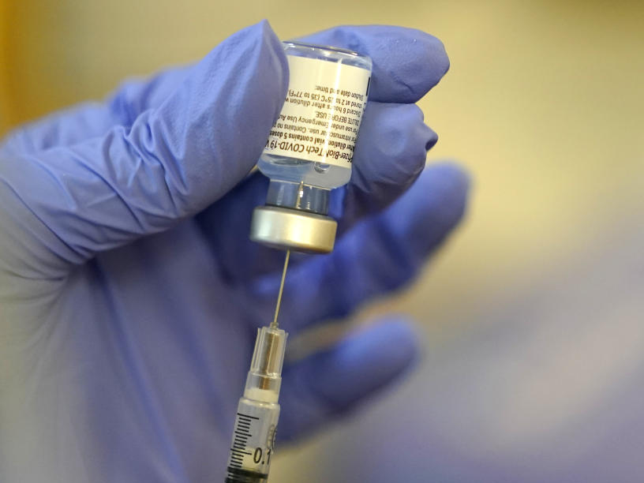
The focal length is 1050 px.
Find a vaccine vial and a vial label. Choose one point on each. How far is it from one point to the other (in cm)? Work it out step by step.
Vaccine vial: pixel (312, 146), depth ≈ 17.5 cm
Vial label: pixel (320, 112), depth ≈ 17.5 cm
Difference across the image ≈ 0.6 cm
Depth difference = 17.5 − 17.5 = 0.0 cm
Straight-line distance = √(difference across the image² + depth difference²) = √(0.6² + 0.0²) = 0.6 cm
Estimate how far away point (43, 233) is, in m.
0.186
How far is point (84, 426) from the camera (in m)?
0.195
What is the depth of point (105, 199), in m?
0.185
